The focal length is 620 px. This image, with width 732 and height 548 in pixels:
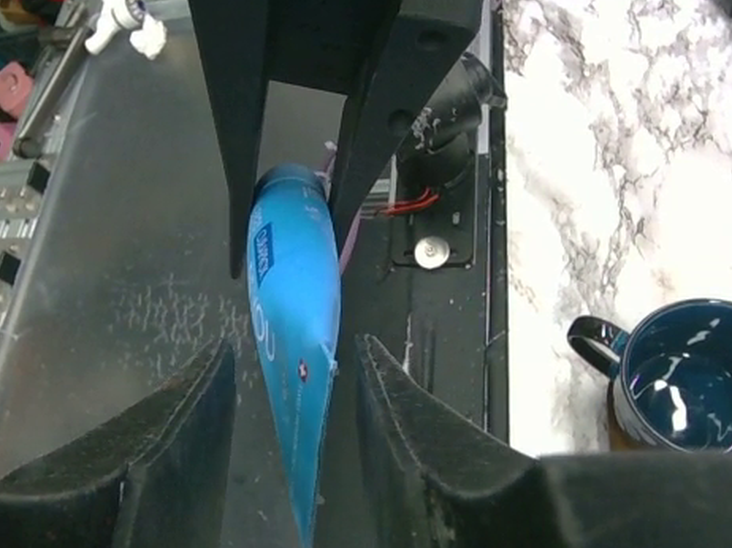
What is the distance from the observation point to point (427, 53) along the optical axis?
16.2 cm

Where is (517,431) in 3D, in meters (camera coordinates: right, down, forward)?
(0.110, 0.115, 0.465)

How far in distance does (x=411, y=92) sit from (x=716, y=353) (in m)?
0.319

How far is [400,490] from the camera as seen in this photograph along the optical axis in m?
0.066

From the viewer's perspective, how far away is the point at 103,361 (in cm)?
58.4

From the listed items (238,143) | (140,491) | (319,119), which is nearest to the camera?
(140,491)

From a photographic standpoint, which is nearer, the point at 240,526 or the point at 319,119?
the point at 240,526

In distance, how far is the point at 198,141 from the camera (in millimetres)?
668

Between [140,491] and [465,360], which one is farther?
[465,360]

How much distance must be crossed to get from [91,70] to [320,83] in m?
0.670

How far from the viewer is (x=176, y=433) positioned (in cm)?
8.6

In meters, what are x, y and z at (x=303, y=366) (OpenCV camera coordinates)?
(-0.012, 0.017, 0.115)

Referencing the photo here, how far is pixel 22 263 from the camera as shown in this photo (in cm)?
66.6

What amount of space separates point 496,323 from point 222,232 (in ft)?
0.919

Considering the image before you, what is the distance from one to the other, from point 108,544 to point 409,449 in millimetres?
37

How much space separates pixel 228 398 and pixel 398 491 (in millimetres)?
69

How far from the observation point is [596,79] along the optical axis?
0.567 m

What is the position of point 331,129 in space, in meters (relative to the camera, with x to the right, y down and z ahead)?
(-0.035, -0.145, 0.620)

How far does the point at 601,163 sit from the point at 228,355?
47.5cm

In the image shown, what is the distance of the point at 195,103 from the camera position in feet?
2.275

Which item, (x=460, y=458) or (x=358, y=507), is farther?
(x=358, y=507)

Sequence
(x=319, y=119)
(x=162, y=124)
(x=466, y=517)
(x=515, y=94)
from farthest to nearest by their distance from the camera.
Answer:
(x=162, y=124) → (x=319, y=119) → (x=515, y=94) → (x=466, y=517)

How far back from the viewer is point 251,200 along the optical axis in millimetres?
206
